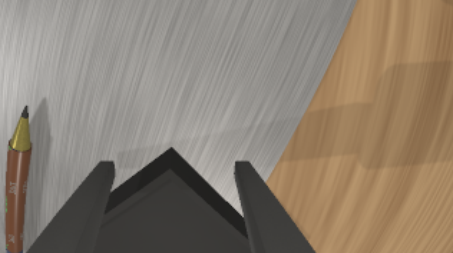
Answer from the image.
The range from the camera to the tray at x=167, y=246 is 0.165 m.
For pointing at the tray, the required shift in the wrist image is down.
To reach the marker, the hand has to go left.
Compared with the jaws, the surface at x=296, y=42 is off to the right.
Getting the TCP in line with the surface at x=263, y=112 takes 0.043 m to the right and 0.027 m up.
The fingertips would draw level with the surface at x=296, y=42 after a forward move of 0.005 m.
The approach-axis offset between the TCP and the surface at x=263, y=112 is 0.005 m.
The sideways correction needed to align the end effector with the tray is 0.007 m to the left.
